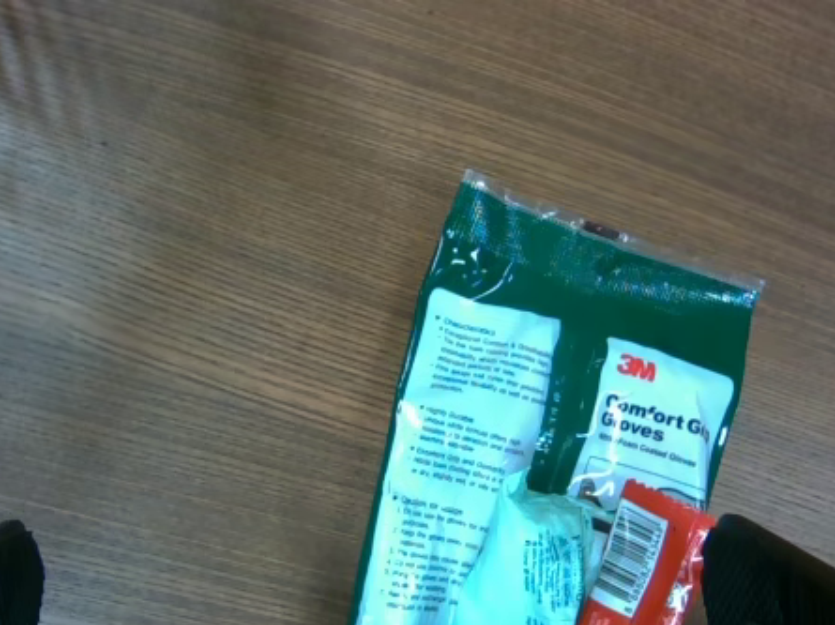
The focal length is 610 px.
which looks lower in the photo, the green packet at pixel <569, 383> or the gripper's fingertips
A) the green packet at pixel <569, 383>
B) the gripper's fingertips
B
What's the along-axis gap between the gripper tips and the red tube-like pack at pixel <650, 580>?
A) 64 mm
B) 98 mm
A
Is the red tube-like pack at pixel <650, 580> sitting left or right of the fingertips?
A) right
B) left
A
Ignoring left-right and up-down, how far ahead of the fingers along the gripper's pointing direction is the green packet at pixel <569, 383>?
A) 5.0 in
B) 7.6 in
A
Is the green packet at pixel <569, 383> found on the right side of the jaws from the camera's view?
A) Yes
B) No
A
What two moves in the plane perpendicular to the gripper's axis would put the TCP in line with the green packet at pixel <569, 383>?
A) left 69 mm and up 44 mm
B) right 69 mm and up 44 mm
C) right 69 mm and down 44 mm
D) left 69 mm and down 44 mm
C
